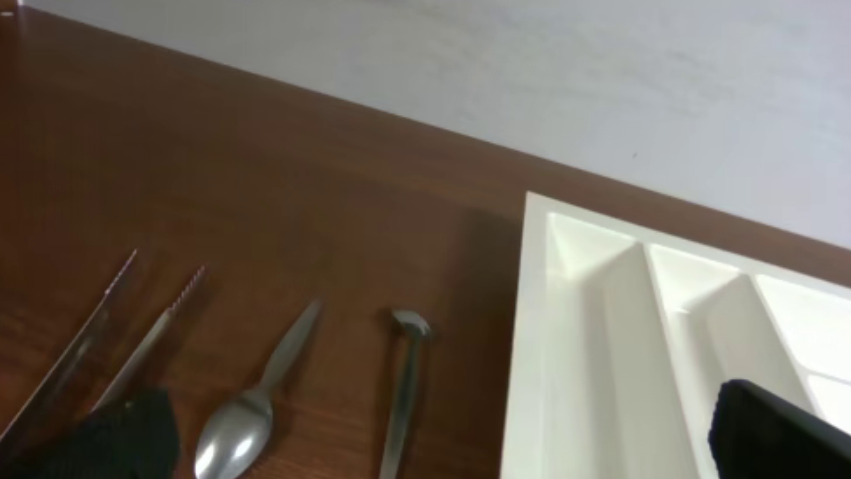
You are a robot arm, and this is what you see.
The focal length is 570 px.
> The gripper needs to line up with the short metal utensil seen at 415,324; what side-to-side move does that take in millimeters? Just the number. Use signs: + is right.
-22
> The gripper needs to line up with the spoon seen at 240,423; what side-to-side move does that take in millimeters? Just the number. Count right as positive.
-95
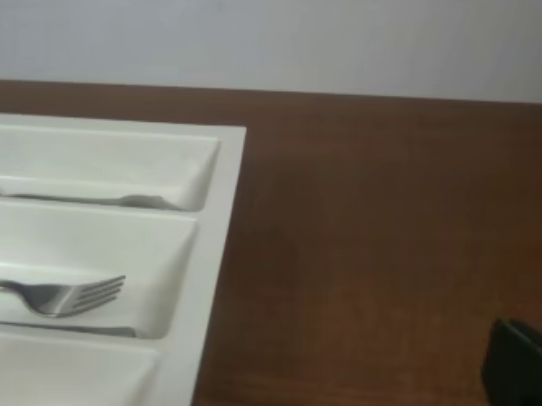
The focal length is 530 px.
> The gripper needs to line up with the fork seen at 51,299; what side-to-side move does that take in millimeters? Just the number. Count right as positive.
-110
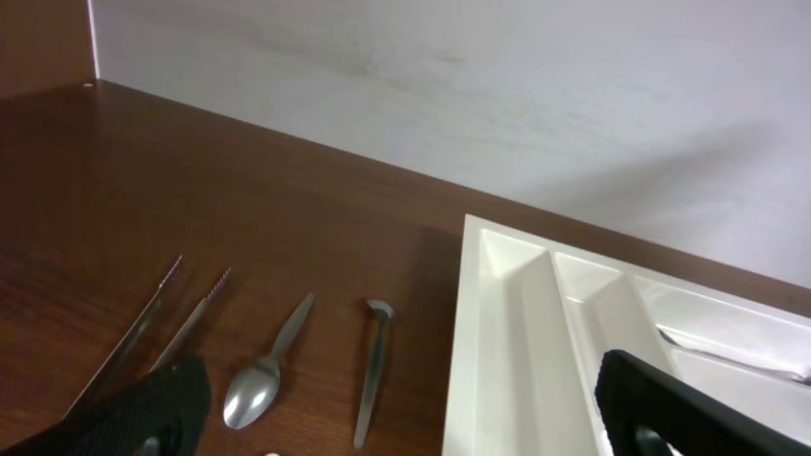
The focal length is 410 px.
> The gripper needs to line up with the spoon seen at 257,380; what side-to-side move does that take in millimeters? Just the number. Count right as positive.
-94
